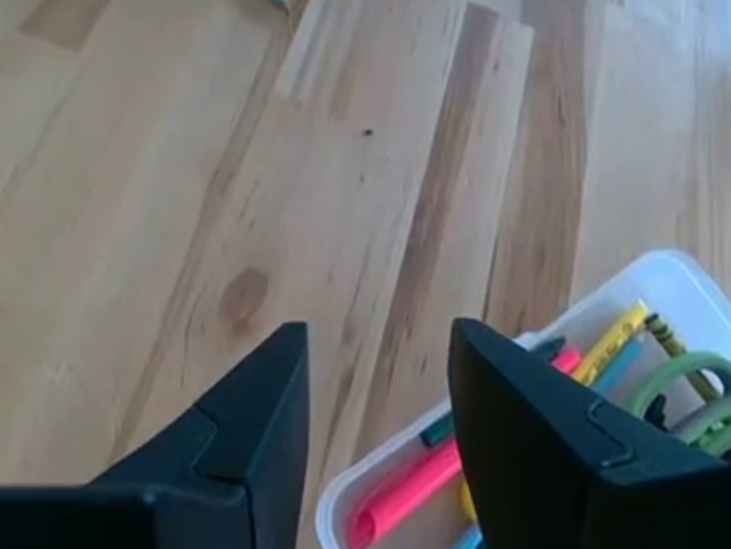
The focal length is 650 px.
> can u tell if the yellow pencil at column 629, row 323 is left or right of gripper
Right
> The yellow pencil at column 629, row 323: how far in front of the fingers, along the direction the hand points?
Roughly 178 mm
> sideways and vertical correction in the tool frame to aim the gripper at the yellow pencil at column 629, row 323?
139 mm to the right / 91 mm down
